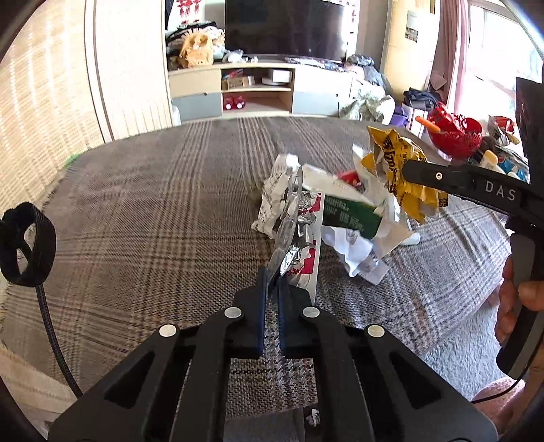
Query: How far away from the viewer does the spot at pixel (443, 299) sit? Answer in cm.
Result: 16.2 centimeters
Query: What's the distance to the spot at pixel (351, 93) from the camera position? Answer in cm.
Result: 134.1 centimeters
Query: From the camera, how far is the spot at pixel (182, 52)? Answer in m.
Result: 0.980 meters
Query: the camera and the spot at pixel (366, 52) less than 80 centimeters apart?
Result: no
